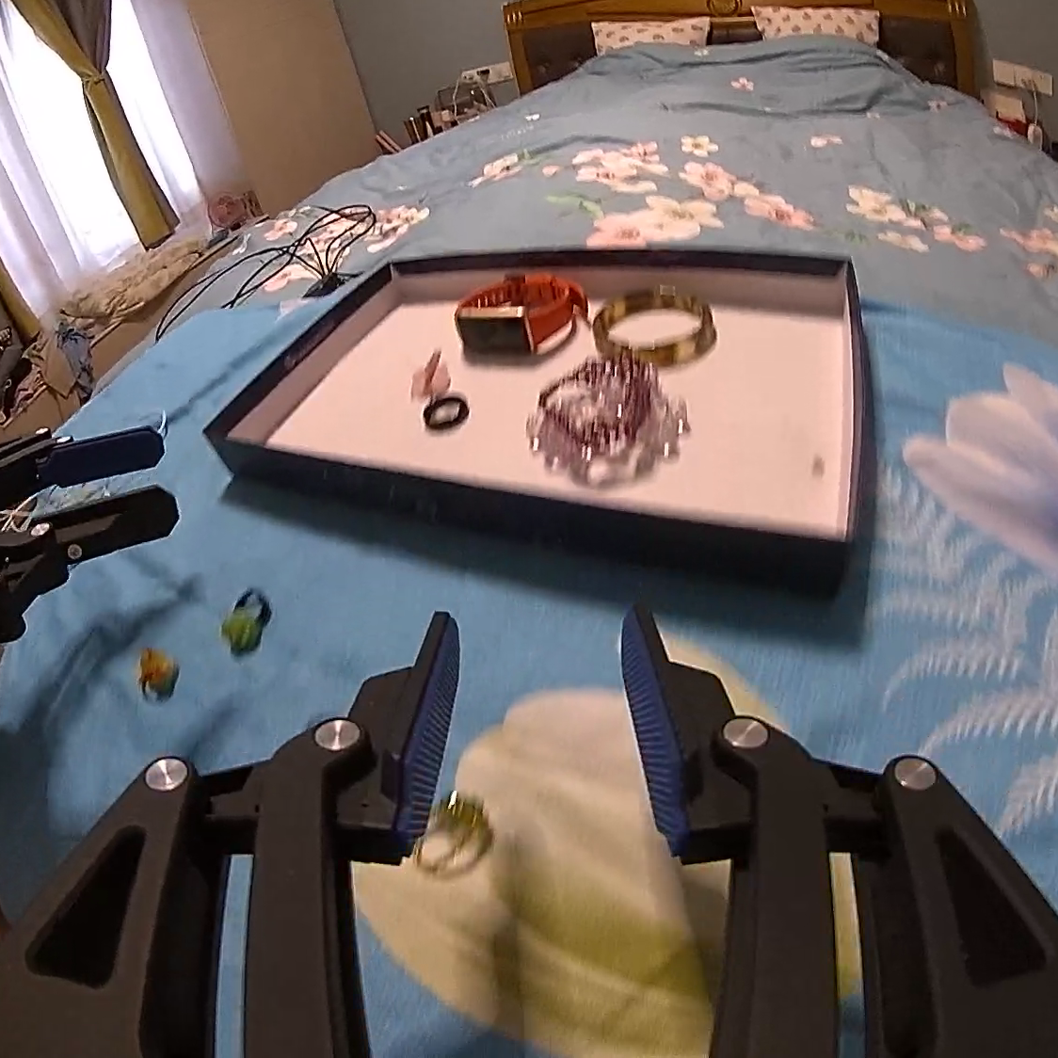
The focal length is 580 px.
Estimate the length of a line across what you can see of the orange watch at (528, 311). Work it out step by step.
Real size ≈ 7.1 cm
Opposite edges: (462, 341), (580, 288)
Apparent size = √((580 − 462)² + (341 − 288)²) = 129 px
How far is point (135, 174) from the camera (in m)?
1.78
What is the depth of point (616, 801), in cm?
13.7
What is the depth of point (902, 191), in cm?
64.0
